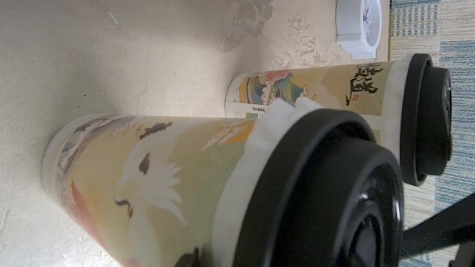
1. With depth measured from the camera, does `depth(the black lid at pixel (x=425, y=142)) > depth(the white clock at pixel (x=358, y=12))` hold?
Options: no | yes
no
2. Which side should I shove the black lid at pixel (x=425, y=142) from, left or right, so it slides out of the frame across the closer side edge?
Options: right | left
left
